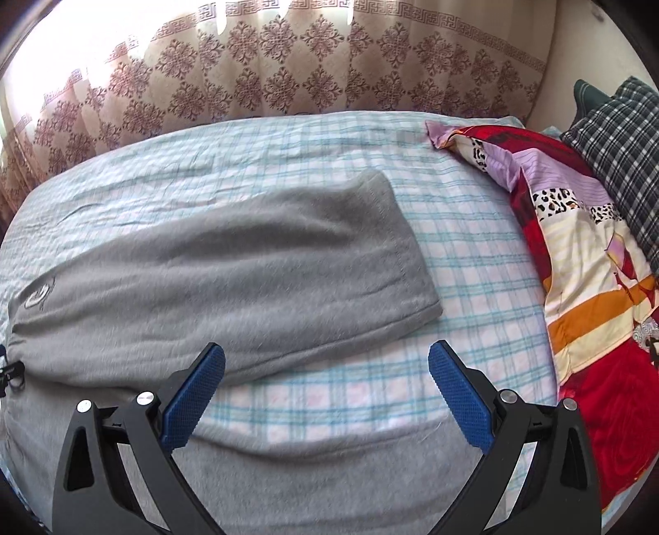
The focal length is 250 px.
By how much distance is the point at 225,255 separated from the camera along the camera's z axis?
25.0 cm

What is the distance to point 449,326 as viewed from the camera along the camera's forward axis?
0.699ft

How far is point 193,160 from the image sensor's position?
14.57 inches

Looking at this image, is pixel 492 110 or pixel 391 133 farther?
pixel 492 110

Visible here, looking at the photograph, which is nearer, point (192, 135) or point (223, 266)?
point (223, 266)

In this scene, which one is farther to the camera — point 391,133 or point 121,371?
point 391,133

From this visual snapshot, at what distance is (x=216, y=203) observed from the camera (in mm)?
318

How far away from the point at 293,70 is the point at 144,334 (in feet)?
2.338

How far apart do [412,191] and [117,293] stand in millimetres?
391

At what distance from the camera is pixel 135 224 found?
0.304 meters

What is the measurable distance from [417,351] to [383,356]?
3.1 centimetres

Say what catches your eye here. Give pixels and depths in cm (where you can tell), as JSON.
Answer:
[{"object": "hem", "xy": [412, 264], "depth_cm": 21.5}, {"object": "patterned curtain", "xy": [288, 74], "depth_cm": 54.2}, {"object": "colourful patchwork quilt", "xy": [585, 247]}, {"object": "dark plaid pillow", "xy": [618, 136]}]

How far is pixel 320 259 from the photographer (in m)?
0.241

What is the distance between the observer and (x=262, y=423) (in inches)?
6.94

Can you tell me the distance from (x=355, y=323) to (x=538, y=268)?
0.747 ft

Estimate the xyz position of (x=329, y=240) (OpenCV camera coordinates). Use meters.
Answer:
(0.002, -0.031, 0.246)

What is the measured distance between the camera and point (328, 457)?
15.4cm

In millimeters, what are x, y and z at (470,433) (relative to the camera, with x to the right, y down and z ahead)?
(49, 55, 63)
